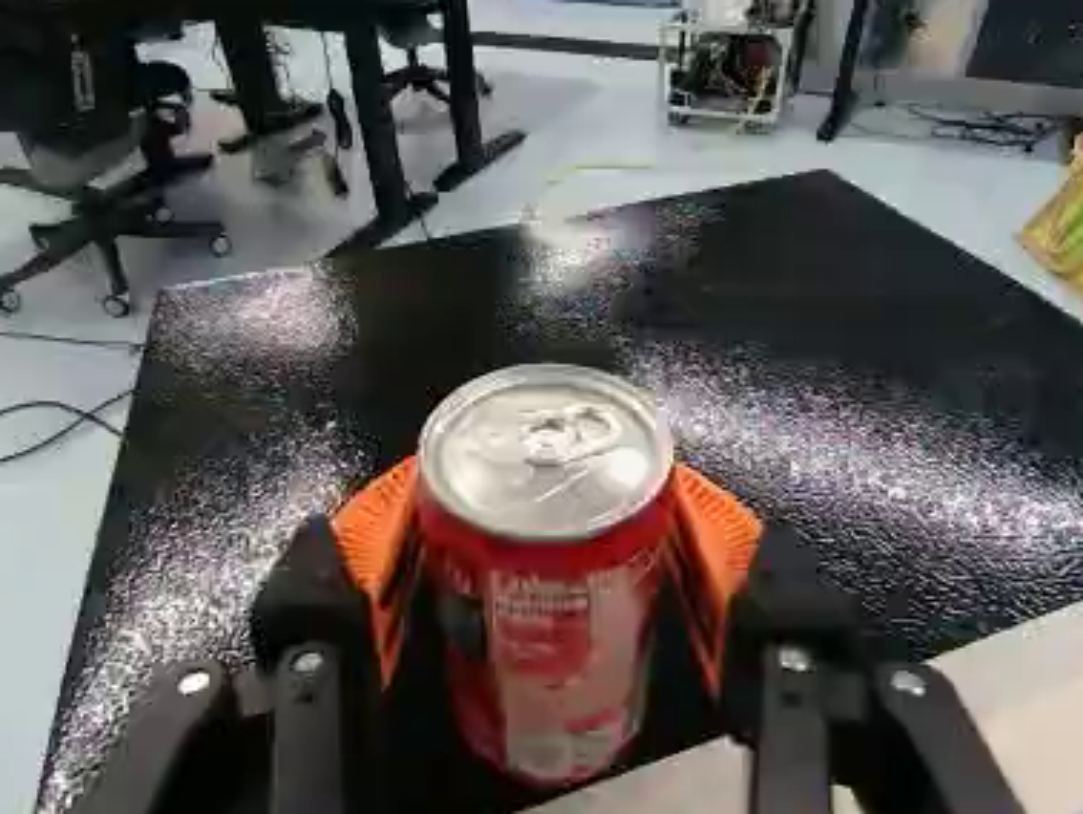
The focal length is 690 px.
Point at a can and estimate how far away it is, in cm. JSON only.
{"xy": [540, 457], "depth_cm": 15.2}
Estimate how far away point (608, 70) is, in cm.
366.9
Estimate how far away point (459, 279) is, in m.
0.40
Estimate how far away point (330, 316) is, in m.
0.37
